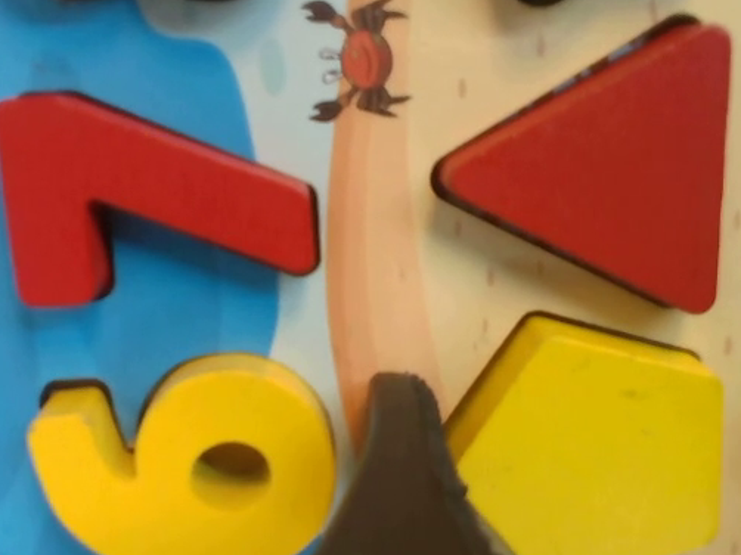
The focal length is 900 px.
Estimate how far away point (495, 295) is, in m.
0.114
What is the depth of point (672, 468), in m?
0.113
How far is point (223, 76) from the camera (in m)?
0.111
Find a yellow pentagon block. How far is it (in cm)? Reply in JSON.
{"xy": [586, 436], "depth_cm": 11.2}
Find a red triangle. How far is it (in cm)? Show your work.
Position in the image: (605, 176)
Edges: (455, 152), (723, 170)
Span in pixels = sqrt((723 - 455)^2 + (170 - 152)^2) = 269 px
True span ≈ 3.1 cm
Distance = focal length * true span / span in pixels = 900 * 3.1 / 269 = 10.4 cm
